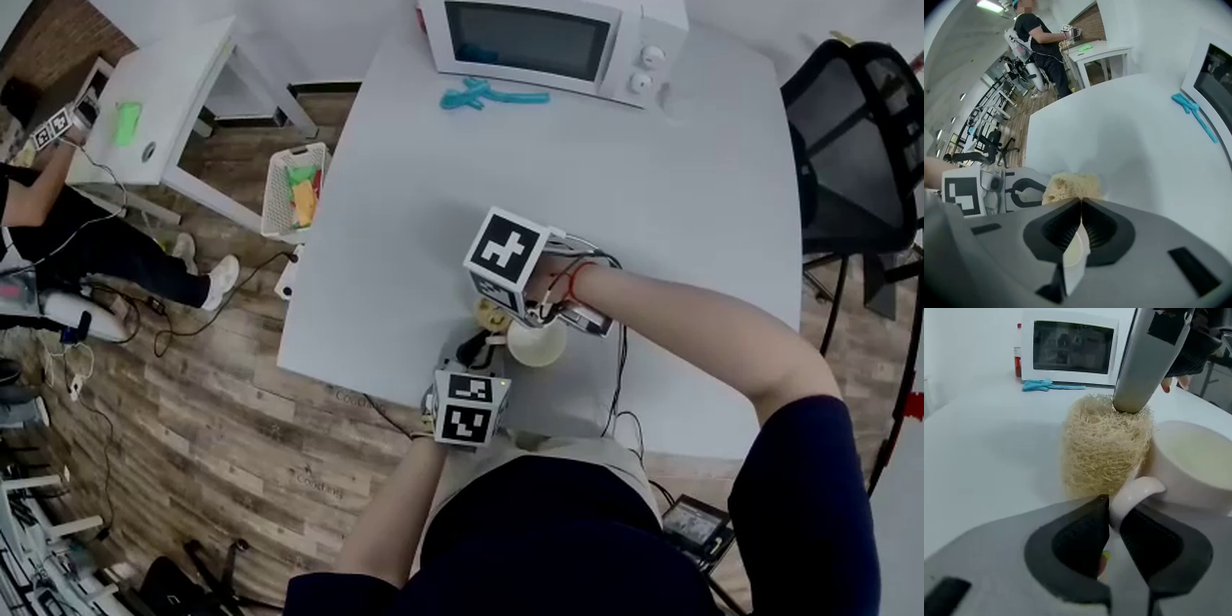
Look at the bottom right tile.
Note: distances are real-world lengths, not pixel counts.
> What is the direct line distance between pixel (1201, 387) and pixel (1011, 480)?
Around 102.0 centimetres.
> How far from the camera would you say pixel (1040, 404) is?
The depth is 35.9 centimetres.
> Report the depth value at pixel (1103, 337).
About 36.4 centimetres from the camera.
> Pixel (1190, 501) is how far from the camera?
Close to 8.6 centimetres.
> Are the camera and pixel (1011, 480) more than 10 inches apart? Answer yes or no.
No.
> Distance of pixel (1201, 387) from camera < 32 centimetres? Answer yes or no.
No.
